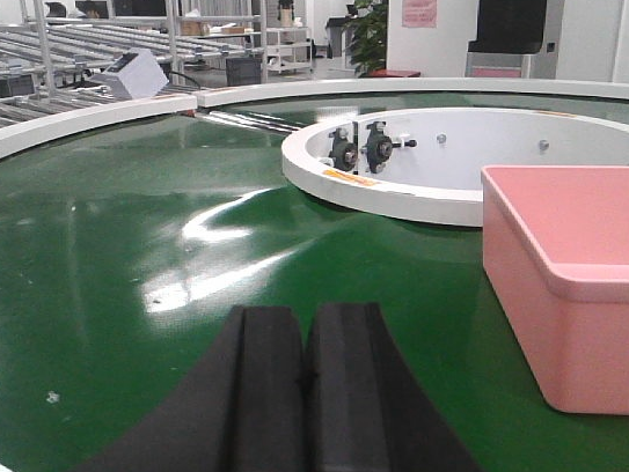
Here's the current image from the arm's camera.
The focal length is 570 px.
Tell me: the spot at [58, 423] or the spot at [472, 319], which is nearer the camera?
The spot at [58, 423].
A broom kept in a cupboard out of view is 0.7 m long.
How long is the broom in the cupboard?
The broom is 0.7 m long.
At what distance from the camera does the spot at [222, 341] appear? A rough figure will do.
104 mm.
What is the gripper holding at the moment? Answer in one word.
Nothing
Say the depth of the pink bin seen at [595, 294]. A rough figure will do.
326 mm.
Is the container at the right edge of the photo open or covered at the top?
Open at the top
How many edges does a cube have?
A cube has 12 edges.
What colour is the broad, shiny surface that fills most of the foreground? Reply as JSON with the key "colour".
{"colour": "green"}
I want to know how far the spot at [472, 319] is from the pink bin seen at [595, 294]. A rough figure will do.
152 mm.
